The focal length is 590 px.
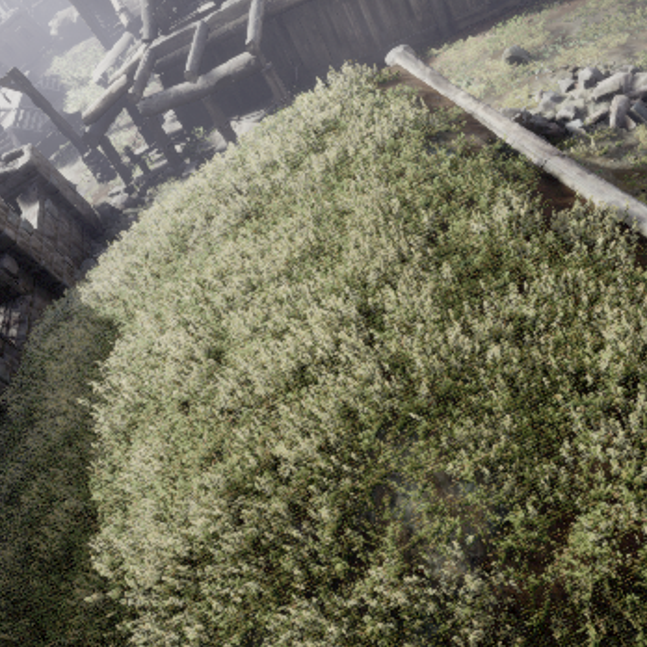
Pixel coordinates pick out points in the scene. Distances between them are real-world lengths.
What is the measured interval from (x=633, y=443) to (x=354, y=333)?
1.99 m

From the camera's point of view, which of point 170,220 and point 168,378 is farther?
point 170,220

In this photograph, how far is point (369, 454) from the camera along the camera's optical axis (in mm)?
3960

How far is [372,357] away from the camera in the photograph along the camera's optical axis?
408 centimetres

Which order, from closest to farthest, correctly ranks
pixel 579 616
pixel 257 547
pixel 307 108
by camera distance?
pixel 579 616 → pixel 257 547 → pixel 307 108

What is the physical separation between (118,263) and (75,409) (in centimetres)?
255

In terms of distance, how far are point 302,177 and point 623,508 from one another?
15.0 feet

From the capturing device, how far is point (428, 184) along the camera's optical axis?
5.42 meters

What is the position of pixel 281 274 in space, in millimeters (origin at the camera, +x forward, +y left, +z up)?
(5227, 350, 445)

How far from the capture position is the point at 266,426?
4387 mm

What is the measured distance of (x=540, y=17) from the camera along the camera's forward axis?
15.3 metres

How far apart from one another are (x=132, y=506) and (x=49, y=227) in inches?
529

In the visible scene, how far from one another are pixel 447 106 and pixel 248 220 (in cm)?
262

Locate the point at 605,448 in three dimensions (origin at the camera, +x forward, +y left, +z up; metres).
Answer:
(3.34, -1.62, -0.71)

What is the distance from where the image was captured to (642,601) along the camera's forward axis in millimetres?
2912

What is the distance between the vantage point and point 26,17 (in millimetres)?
51600

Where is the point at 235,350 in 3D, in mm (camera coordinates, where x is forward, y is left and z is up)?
(5159, 736, -215)

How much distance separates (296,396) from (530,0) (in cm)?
1645

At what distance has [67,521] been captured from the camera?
5071 millimetres

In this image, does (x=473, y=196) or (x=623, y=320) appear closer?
(x=623, y=320)

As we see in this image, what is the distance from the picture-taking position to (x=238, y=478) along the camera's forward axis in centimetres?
420

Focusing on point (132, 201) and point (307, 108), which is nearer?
point (307, 108)

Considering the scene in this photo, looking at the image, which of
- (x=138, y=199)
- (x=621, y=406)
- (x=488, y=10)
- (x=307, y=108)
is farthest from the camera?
(x=138, y=199)
